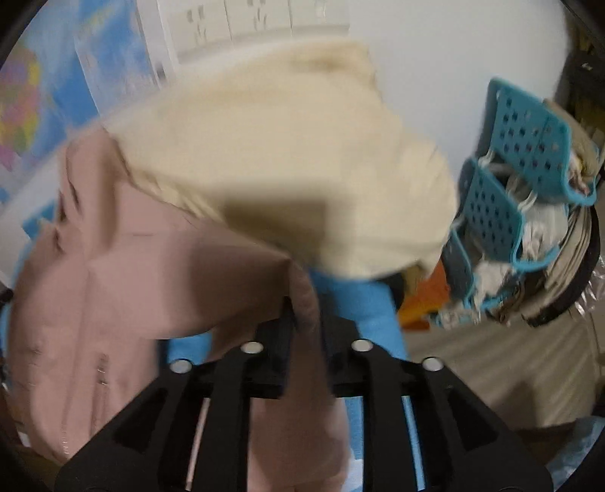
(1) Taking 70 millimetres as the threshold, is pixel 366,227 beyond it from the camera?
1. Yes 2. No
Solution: 1. Yes
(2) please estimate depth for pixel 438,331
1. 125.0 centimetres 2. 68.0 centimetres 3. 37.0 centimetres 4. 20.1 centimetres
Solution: 2. 68.0 centimetres
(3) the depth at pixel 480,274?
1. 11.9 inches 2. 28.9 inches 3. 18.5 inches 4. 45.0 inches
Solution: 3. 18.5 inches
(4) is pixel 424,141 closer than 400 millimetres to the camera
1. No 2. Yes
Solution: 2. Yes
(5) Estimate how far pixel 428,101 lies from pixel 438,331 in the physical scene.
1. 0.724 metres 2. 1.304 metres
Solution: 1. 0.724 metres
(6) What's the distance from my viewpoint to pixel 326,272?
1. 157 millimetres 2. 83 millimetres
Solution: 1. 157 millimetres
